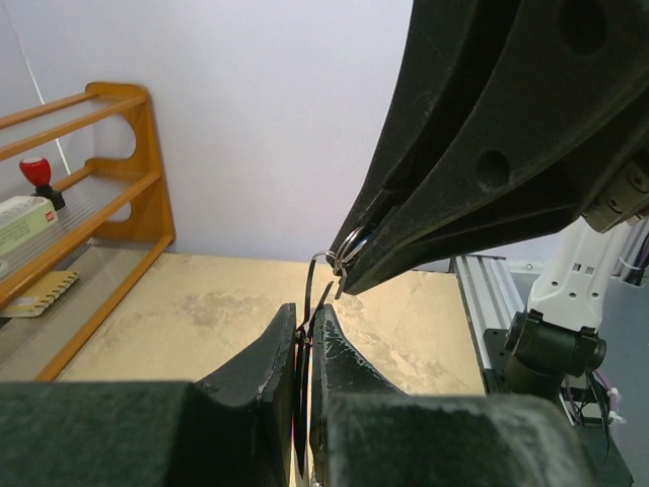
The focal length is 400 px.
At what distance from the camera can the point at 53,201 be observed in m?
0.588

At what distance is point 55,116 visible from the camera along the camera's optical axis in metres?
0.560

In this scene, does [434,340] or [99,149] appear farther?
[99,149]

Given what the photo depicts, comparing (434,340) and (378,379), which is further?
(434,340)

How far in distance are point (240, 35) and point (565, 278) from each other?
0.553 meters

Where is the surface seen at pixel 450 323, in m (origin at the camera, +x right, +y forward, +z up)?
(0.187, 0.609, -0.118)

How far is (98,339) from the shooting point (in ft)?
1.878

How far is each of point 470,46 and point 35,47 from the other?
81.1cm

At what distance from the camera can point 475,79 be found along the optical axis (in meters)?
0.082

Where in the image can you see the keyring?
(343, 247)

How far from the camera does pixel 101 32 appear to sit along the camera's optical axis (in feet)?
2.025

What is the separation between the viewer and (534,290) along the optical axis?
419mm

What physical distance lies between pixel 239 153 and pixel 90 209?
0.836ft

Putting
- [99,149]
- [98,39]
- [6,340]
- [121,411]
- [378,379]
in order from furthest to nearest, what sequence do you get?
[99,149]
[98,39]
[6,340]
[378,379]
[121,411]

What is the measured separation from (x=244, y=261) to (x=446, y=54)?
692 mm

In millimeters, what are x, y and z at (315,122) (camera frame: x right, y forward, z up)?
(-23, 656, 207)

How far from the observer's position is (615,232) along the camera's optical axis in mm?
348

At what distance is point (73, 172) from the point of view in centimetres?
70.3
